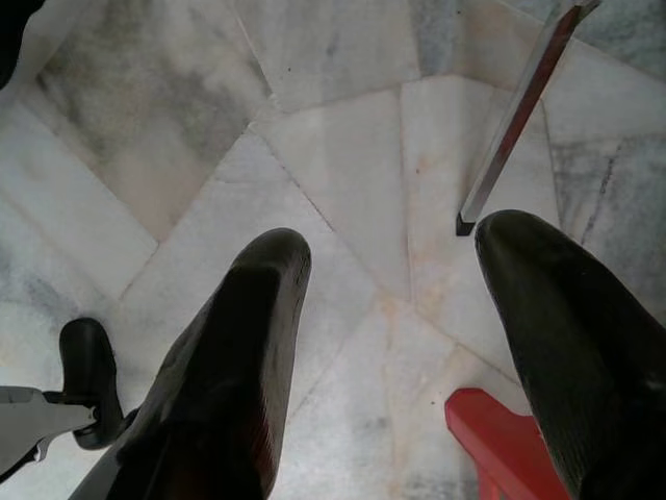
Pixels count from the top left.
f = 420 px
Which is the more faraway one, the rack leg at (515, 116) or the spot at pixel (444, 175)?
The spot at pixel (444, 175).
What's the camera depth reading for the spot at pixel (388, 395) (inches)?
25.5 inches.
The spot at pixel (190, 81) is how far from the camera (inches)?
25.2 inches.
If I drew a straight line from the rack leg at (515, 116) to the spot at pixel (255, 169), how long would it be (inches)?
14.5 inches.
